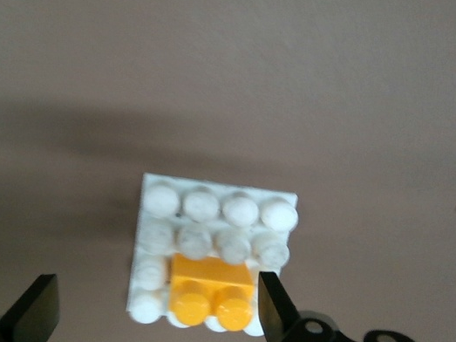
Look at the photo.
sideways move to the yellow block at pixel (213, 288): Right by 0.034 metres.
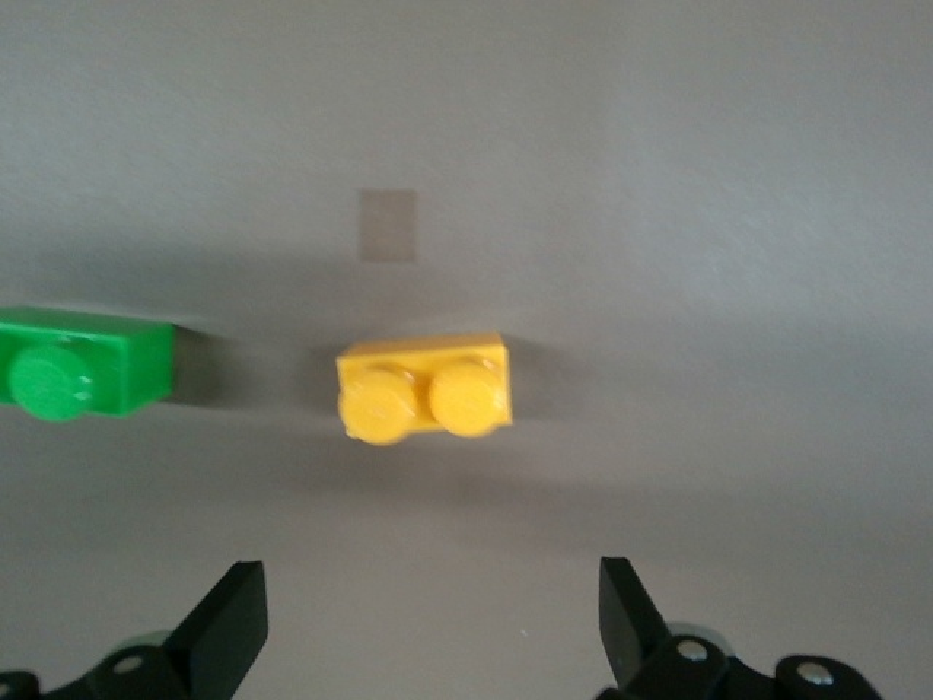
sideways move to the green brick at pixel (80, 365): Left by 0.122 metres.
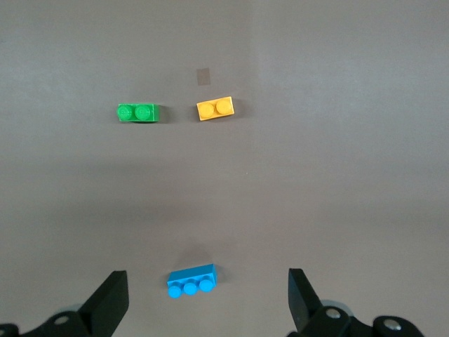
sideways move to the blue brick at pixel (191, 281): Left by 0.059 metres.
